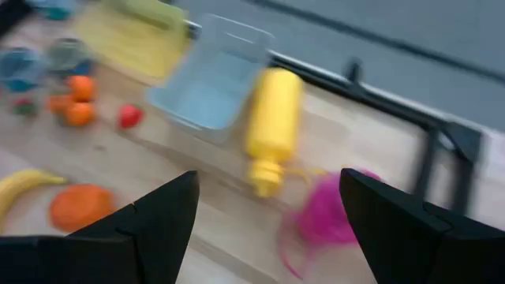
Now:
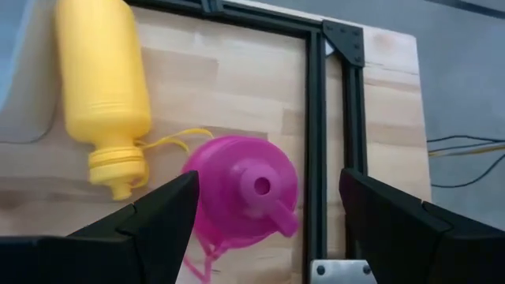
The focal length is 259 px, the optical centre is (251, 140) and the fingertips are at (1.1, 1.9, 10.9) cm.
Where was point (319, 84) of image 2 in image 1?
[426, 164]
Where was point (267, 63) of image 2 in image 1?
[387, 139]
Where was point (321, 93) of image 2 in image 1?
[425, 172]
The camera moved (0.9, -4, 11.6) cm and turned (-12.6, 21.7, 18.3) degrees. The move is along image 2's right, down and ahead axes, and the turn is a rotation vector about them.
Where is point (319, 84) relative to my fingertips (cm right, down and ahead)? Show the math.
Same point in image 1: (426, 164)
Lens distortion: small, but there's too little parallax to triangulate reliably
Depth ~ 32.6 cm
Right of the camera = (x - centre x) * depth / focal length = (319 - 251) * 32.6 / 259 = 8.6 cm
Down from the camera = (y - centre y) * depth / focal length = (84 - 140) * 32.6 / 259 = -7.0 cm
Offset = (right, down, depth) - fingertips = (8.6, -7.0, 32.6) - (1.1, 1.9, 10.9) = (7.5, -8.9, 21.7) cm
If I closed now, would that point be between the fingertips? no
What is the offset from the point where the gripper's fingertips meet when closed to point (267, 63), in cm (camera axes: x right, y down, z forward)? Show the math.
Same point in image 1: (387, 139)
Lens distortion: small
With the camera's turn undone = (387, 139) rotated by (12.6, -21.7, -18.3) degrees = (267, 59)
Parallax in y = 59 - 63 = -4 px, too small to triangulate
Depth ~ 33.4 cm
Right of the camera = (x - centre x) * depth / focal length = (267 - 251) * 33.4 / 259 = 2.1 cm
Down from the camera = (y - centre y) * depth / focal length = (63 - 140) * 33.4 / 259 = -9.9 cm
Offset = (right, down, depth) - fingertips = (2.1, -9.9, 33.4) - (1.1, 1.9, 10.9) = (1.0, -11.8, 22.5) cm
If I closed now, would that point be between the fingertips? no
